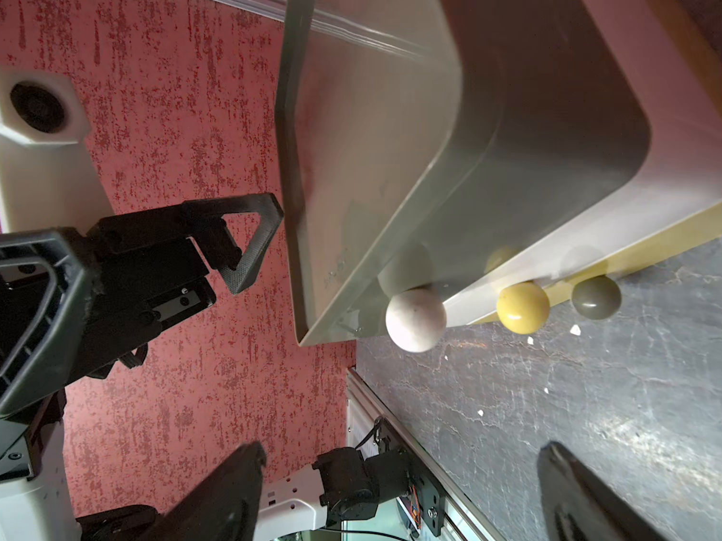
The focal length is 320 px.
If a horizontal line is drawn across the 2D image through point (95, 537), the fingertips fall above it.
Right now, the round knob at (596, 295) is 17.8cm from the gripper tips.
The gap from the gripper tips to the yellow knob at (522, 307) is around 11.3cm.
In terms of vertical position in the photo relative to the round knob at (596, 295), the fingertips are further down.
